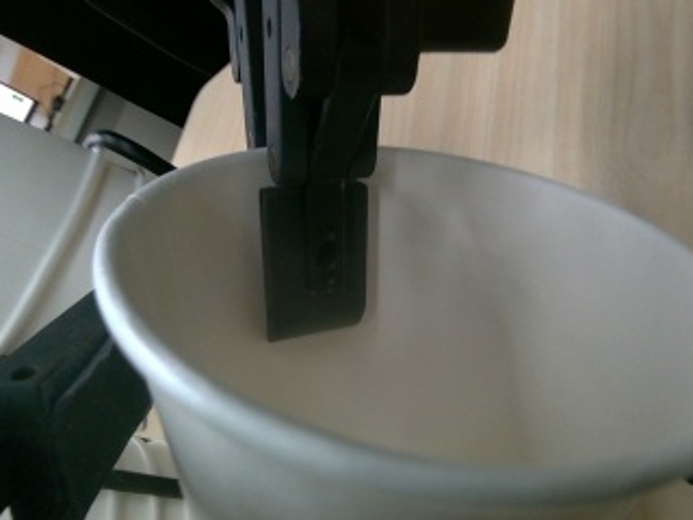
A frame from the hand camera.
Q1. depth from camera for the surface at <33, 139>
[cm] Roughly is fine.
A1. 15 cm

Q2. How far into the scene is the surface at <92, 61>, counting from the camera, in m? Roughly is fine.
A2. 1.26 m

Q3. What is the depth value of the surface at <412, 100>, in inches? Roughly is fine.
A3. 11 in

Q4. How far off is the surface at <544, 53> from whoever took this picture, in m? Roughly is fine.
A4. 0.21 m

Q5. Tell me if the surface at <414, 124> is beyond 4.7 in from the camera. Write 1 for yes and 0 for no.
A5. 1

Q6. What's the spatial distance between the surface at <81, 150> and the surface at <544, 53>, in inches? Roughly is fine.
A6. 8 in

